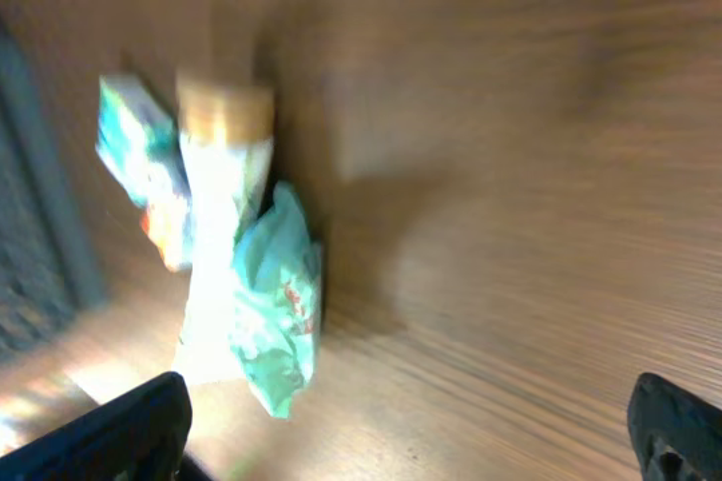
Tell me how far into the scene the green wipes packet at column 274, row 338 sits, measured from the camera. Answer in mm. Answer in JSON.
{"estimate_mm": 244}

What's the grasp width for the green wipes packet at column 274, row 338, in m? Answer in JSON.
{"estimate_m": 0.046}

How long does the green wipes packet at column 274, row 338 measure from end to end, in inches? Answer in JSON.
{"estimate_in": 5.3}

